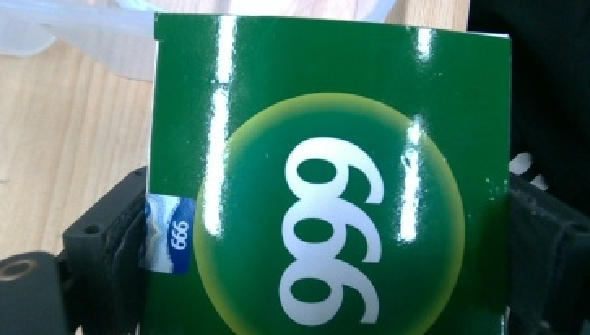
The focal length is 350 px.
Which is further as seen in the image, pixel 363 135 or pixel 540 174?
pixel 540 174

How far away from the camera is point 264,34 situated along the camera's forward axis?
7.4 centimetres

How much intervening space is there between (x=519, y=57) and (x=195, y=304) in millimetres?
299

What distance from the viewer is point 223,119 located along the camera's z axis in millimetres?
74

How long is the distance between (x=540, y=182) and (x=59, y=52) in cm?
41.5

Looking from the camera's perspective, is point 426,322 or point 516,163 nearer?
point 426,322

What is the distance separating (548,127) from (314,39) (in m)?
0.29

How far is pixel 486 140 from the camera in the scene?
3.00 inches

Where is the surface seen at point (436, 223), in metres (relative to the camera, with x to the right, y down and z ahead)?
(0.029, 0.012, 0.075)

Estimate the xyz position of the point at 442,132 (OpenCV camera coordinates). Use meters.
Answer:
(0.031, -0.007, 0.075)

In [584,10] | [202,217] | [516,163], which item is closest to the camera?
[202,217]

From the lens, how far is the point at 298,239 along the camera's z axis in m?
0.07

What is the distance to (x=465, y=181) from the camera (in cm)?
7.6

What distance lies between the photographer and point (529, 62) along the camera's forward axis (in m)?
0.27

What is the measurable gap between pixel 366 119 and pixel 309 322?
4.4 centimetres

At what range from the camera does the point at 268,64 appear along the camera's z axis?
74mm

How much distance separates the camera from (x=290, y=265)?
0.07 meters

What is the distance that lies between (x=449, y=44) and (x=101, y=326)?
0.09 m

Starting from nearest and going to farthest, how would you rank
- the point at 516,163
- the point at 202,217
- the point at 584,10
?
1. the point at 202,217
2. the point at 584,10
3. the point at 516,163

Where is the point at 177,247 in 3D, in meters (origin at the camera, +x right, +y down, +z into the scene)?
(-0.025, 0.017, 0.073)

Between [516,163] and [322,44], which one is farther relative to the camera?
[516,163]

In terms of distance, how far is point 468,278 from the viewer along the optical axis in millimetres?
75
